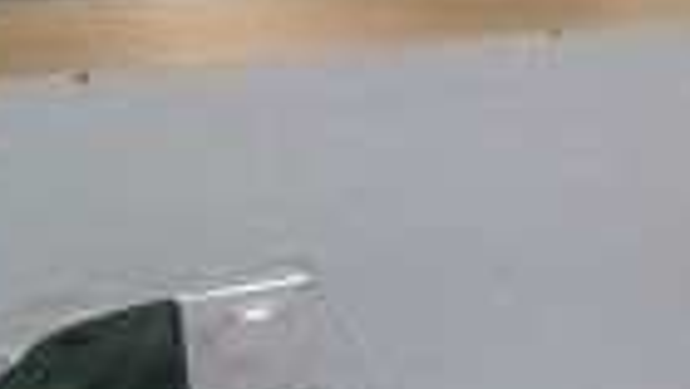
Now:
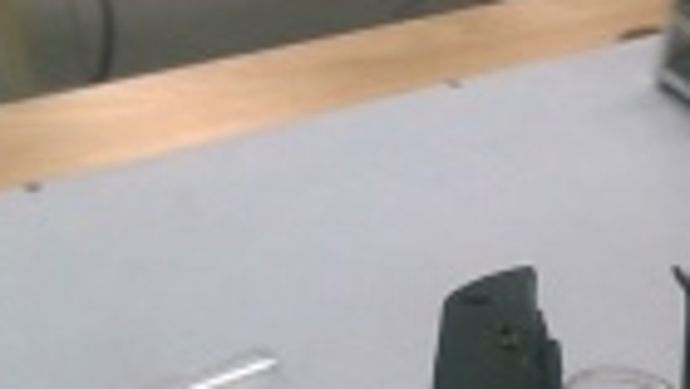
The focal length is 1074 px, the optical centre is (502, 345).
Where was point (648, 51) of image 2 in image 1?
out of view
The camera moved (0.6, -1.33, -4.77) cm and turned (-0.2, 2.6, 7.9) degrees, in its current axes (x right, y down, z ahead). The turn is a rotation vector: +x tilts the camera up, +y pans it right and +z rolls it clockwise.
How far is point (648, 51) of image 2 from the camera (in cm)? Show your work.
In image 1: out of view, so can't triangulate
Estimated depth ~ 56.0 cm
